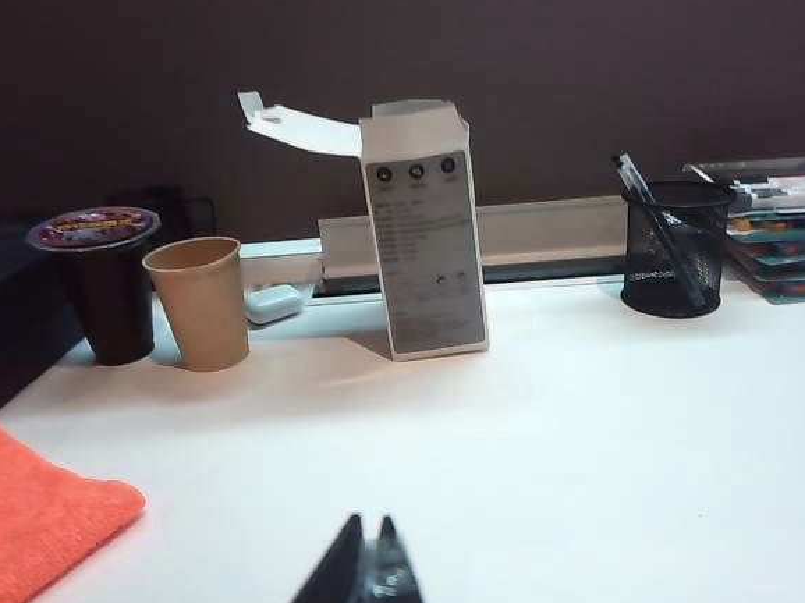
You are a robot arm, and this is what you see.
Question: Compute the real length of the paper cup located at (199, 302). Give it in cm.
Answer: Probably 11.2 centimeters.

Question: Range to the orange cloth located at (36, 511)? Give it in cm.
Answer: Approximately 35.9 centimeters.

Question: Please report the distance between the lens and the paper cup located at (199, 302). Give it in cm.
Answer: That's 49.0 centimeters.

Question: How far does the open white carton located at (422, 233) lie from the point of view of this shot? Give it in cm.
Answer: The depth is 46.7 centimeters.

